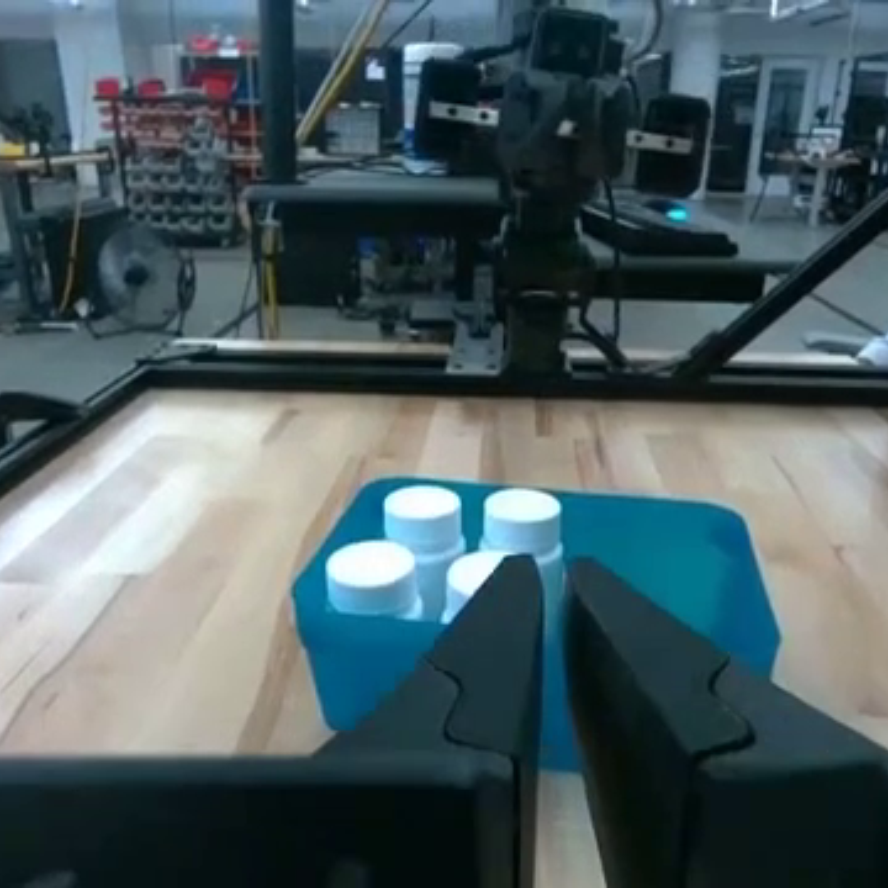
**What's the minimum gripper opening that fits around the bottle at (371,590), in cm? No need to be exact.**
4 centimeters or so.

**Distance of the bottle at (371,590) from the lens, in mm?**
Close to 321 millimeters.

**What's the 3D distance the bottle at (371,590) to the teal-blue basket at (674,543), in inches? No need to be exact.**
Somewhere around 7 inches.

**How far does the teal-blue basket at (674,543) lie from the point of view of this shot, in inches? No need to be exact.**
Roughly 16 inches from the viewpoint.

